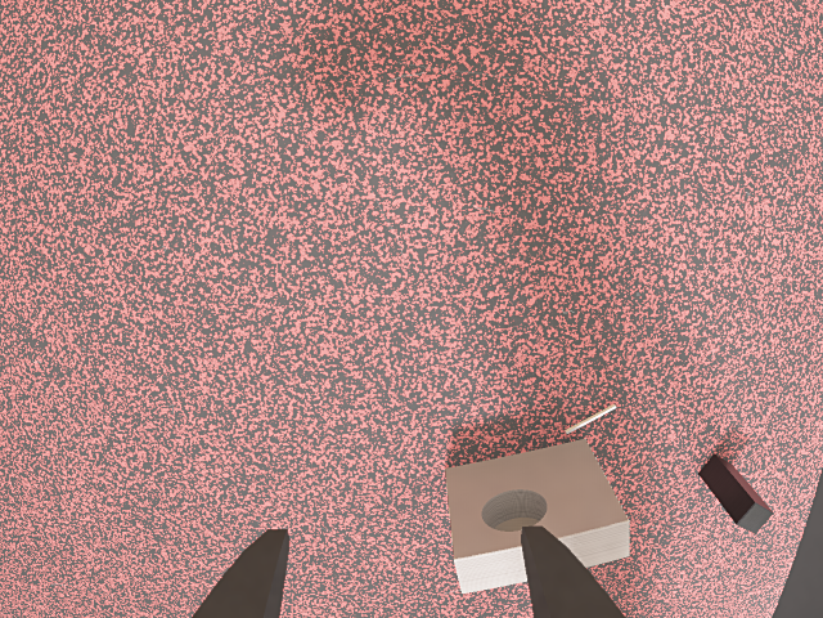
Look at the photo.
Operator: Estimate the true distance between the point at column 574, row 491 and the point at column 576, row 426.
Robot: 2.2 in
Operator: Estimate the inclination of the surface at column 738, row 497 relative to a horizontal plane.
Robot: 90 deg
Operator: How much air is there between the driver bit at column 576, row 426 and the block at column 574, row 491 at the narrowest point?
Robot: 0.3 in
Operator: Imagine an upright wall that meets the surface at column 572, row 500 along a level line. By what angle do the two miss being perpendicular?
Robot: 90 deg
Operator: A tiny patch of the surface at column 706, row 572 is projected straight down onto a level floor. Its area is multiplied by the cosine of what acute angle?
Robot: 0 deg
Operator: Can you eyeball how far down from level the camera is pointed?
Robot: 72 deg
